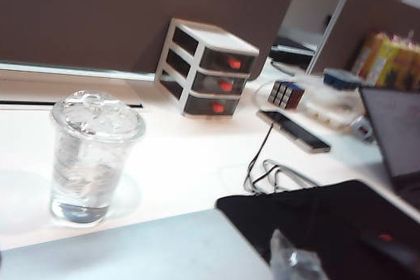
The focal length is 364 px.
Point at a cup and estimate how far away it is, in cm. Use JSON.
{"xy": [94, 159], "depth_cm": 34.5}
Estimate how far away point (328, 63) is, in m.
1.09
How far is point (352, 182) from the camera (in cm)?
66.2
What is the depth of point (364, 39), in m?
1.09
